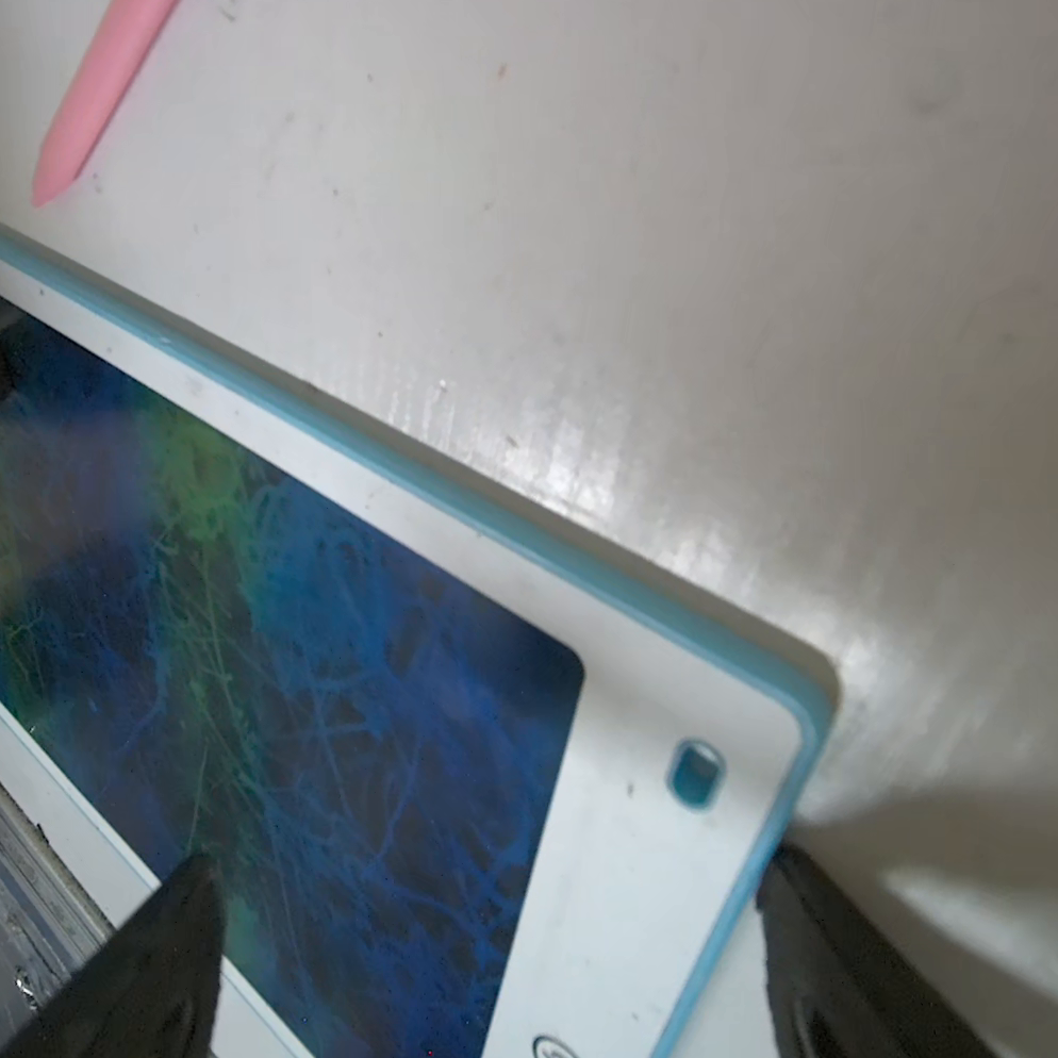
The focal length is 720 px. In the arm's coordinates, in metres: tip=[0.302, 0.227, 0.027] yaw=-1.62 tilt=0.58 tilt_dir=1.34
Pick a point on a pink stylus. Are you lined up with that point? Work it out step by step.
Pink stylus: at (133, 32)
Going straight down, the gripper lands at: (559, 794)
Offset right in the picture ≈ -0.079 m
Offset up in the picture ≈ 0.105 m
Picture right, in the arm's axes = (cos(yaw), sin(yaw)) = (cos(-1.62), sin(-1.62)) = (-0.049, -0.999)
Picture up, in the arm's axes = (-sin(yaw), cos(yaw)) = (0.999, -0.049)
Move = offset right * picture right + offset up * picture up = -0.079 * (-0.049, -0.999) + 0.105 * (0.999, -0.049) = (0.109, 0.074) m
Goal = tip + move = (0.302, 0.227) + (0.109, 0.074) = (0.411, 0.301) m
Distance to move = sqrt(0.109^2 + 0.074^2) = 0.132 m
Lined up (within 0.02 m)? 0.132 >= 0.02, so no
